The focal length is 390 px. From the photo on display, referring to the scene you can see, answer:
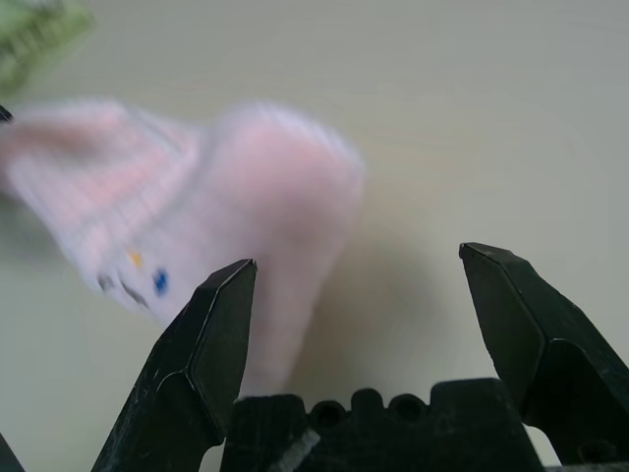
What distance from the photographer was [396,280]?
0.19 meters

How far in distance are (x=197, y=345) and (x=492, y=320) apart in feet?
0.24

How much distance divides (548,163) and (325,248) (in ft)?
0.43

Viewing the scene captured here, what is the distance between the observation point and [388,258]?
0.20 metres

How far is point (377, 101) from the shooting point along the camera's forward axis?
0.25 metres

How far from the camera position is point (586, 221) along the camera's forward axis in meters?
0.19

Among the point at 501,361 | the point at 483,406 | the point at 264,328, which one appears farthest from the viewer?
the point at 264,328

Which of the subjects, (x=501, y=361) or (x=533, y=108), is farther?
(x=533, y=108)

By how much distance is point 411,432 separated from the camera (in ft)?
0.19

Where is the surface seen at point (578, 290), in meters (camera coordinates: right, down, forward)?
(0.125, 0.025, 0.178)

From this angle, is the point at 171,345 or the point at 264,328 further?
the point at 264,328

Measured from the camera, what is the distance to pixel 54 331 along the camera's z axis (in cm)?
20.5

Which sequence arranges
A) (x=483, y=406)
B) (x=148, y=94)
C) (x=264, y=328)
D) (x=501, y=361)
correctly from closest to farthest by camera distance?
(x=483, y=406), (x=501, y=361), (x=264, y=328), (x=148, y=94)

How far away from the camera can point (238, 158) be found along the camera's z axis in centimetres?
23.1

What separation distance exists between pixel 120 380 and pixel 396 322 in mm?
137

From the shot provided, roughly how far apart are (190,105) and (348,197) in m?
0.13

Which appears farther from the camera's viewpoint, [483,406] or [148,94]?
[148,94]

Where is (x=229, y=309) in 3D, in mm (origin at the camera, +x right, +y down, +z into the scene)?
(-21, 19, 101)

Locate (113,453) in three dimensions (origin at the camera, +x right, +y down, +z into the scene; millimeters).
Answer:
(-32, 35, 62)

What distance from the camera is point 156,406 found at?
0.07m

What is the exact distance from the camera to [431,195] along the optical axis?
0.21m

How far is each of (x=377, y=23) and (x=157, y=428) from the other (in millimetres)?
295

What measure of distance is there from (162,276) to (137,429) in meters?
0.15
